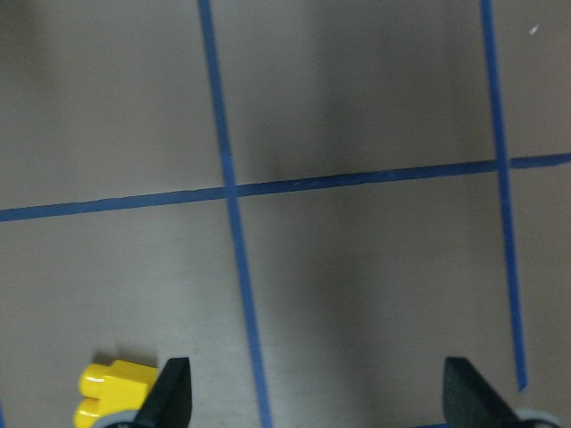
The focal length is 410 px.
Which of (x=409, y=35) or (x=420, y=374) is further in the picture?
(x=420, y=374)

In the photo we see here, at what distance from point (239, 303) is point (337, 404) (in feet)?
0.426

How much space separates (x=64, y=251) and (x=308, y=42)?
0.278 meters

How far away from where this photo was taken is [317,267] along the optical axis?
0.368 m

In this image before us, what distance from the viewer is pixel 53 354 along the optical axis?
368 millimetres

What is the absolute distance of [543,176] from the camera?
0.367 m

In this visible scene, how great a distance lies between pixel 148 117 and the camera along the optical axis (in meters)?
0.353

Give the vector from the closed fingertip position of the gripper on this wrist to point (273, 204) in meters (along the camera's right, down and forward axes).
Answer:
(-0.025, -0.067, 0.202)

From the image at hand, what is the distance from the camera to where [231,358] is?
372 millimetres

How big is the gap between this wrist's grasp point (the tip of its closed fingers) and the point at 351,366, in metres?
0.235

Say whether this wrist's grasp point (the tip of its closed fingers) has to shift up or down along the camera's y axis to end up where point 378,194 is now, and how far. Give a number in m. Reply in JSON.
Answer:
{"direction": "up", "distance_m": 0.076}

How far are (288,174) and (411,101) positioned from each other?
0.124m

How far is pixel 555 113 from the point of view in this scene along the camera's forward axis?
0.362m

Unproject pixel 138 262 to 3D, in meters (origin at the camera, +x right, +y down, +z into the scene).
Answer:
(-0.131, 0.041, 0.363)

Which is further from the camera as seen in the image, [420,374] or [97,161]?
[420,374]

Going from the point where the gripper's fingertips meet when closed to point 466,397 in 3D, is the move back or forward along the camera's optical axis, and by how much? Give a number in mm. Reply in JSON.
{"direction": "back", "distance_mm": 34}

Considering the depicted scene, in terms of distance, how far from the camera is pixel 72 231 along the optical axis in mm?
359

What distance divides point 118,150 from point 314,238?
0.609ft

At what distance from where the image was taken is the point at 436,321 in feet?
1.232

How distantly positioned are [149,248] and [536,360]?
36.7cm

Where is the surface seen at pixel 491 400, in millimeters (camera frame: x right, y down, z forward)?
(56, 51, 115)

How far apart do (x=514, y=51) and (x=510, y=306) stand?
0.742 ft

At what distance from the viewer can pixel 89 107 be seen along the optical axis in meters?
0.351

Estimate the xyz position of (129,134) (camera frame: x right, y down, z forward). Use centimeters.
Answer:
(-13.5, -7.0, 35.4)
